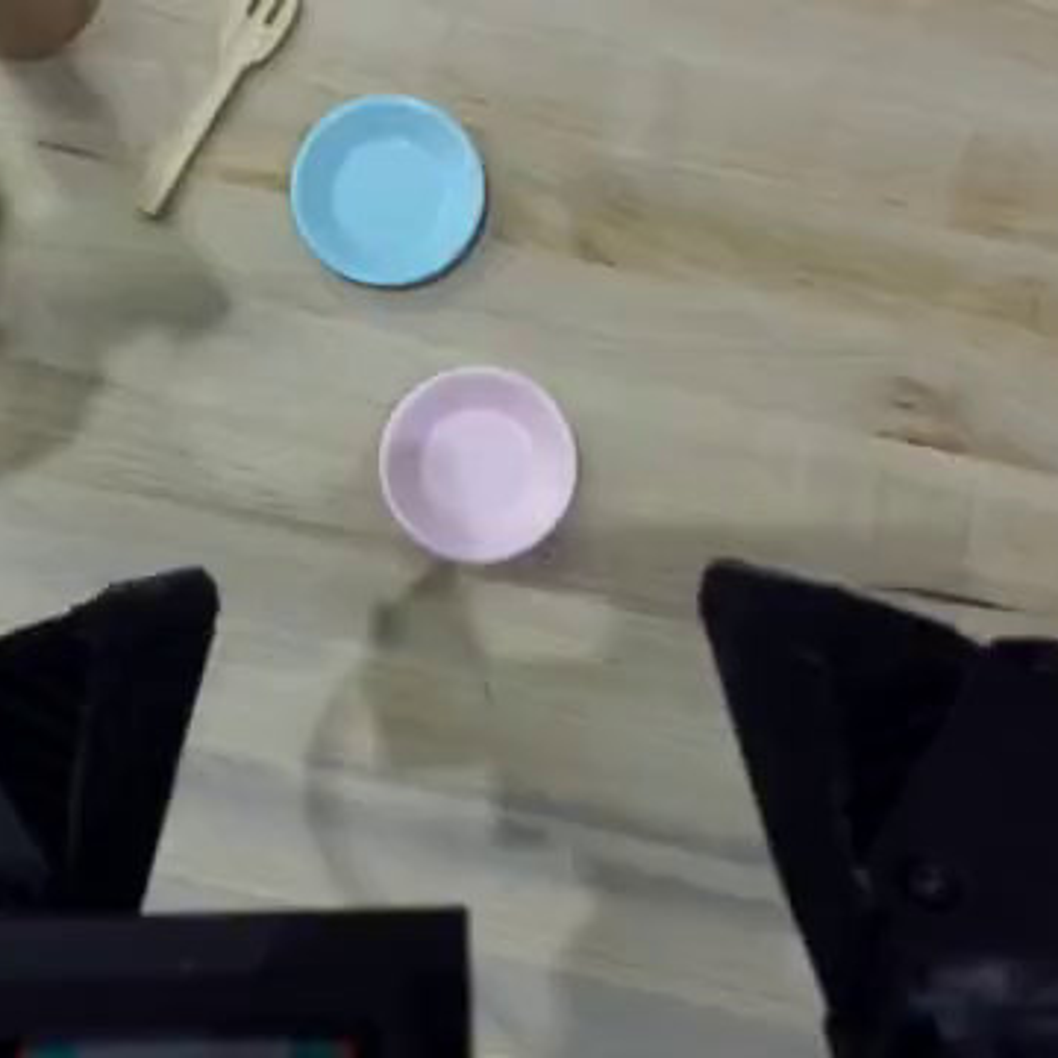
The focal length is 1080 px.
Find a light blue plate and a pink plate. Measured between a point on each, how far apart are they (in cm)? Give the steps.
Light blue plate: pixel (389, 166), depth ~ 44.1 cm
Pink plate: pixel (480, 439), depth ~ 43.1 cm
Offset across the image ~ 11.9 cm
Depth offset = 44.1 - 43.1 = 1.0 cm
Distance = sqrt(offset across the image**2 + depth offset**2) = sqrt(11.9**2 + 1.0**2) = 11.9 cm
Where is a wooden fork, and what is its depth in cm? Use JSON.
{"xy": [174, 157], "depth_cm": 44.5}
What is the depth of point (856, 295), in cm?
43.9
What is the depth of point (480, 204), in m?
0.433
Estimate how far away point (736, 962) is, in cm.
42.7
